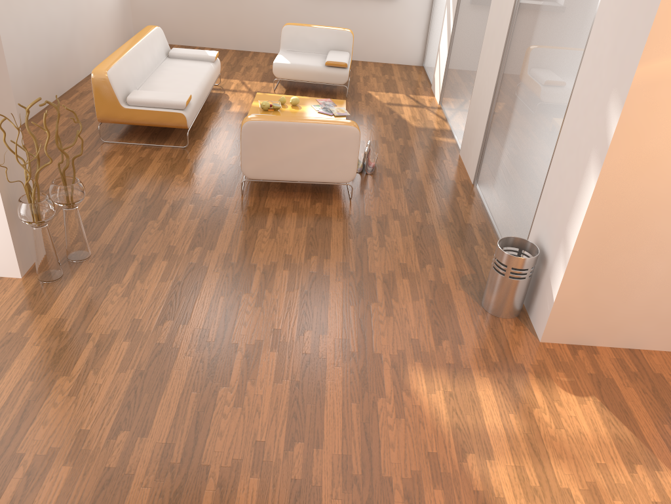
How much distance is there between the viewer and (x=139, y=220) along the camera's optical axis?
4.25 meters

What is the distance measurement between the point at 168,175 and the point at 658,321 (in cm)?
378

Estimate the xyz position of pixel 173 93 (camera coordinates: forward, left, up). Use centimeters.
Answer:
(540, 151, 147)

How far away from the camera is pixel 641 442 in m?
2.86

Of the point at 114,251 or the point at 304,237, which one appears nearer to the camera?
the point at 114,251

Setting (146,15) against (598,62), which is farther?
(146,15)

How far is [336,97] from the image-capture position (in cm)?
708

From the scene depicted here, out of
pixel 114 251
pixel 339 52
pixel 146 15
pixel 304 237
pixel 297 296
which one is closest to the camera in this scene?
pixel 297 296

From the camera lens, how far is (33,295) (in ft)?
11.2

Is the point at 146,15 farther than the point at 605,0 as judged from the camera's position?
Yes

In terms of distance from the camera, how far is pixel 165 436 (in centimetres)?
266

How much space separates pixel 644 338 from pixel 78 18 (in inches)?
258

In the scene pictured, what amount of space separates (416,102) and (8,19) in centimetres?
441

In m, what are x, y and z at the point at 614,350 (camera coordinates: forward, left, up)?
(3.44, -1.66, -0.58)

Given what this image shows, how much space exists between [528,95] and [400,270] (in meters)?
1.51

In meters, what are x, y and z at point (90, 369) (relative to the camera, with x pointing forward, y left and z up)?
(2.97, 1.25, -0.60)

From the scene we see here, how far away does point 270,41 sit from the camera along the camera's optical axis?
852 centimetres

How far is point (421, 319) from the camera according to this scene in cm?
354

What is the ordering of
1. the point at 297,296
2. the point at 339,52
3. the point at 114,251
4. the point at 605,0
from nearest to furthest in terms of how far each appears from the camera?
the point at 605,0 → the point at 297,296 → the point at 114,251 → the point at 339,52

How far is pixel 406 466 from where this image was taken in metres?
2.63

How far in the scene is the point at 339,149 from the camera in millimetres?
4509

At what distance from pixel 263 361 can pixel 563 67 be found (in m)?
2.45

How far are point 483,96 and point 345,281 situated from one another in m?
2.40
